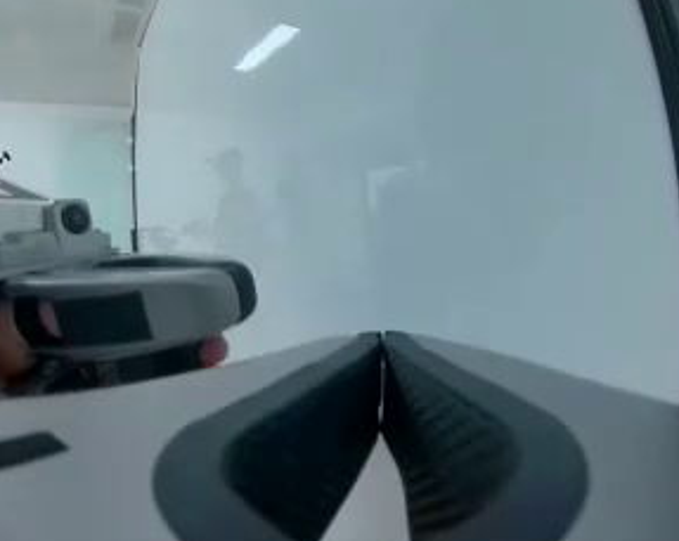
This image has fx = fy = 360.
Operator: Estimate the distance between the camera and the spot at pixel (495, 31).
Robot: Roughly 4.4in.
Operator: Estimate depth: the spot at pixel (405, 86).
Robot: Roughly 6.1in.
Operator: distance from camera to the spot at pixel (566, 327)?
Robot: Roughly 4.8in.
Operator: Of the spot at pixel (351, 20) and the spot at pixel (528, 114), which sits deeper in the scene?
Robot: The spot at pixel (351, 20).
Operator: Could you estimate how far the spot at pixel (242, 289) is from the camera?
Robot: Roughly 5.5in.
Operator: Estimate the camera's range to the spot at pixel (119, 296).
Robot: Roughly 5.0in.
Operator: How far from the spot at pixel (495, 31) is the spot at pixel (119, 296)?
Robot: Roughly 7.0in.
